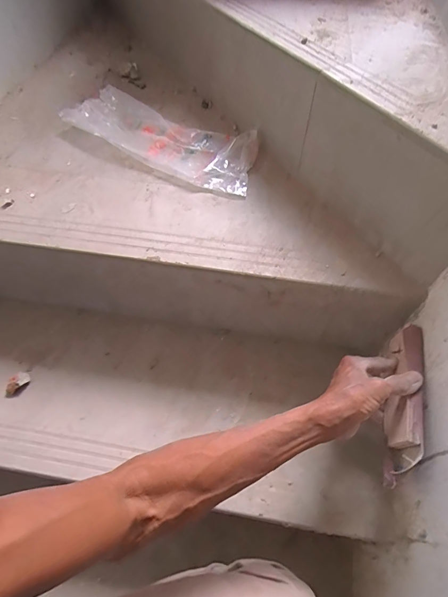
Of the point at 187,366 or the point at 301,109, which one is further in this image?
the point at 187,366

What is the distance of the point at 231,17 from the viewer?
0.55 meters

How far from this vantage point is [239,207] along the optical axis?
54.3 centimetres

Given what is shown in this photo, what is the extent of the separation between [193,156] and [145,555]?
69.2 centimetres

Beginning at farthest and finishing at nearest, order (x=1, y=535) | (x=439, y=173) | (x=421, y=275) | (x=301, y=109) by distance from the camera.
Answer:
(x=301, y=109), (x=421, y=275), (x=439, y=173), (x=1, y=535)

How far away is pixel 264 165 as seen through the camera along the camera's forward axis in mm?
594

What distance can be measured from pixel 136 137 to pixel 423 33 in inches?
19.50

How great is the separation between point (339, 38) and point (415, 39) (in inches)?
4.36

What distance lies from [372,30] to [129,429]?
721 millimetres

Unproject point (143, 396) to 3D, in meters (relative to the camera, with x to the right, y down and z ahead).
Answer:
(-0.131, 0.160, 0.554)

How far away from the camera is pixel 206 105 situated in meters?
0.70

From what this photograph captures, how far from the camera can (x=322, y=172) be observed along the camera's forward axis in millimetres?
526

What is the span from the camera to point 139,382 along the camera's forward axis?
1.858 ft

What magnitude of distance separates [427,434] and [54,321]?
61.6cm

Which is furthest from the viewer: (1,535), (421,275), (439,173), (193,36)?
(193,36)

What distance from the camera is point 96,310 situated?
2.047 feet

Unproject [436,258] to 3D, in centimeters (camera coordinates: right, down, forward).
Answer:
(26.3, -4.9, 41.9)

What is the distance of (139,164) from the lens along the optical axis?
60.0 centimetres

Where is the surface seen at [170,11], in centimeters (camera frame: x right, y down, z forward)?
(-11.0, -59.1, 69.7)

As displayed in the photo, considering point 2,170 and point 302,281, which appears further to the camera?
point 2,170

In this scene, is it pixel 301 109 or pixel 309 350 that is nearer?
pixel 301 109

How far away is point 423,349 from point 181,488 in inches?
13.33

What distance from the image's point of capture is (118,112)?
0.67 m
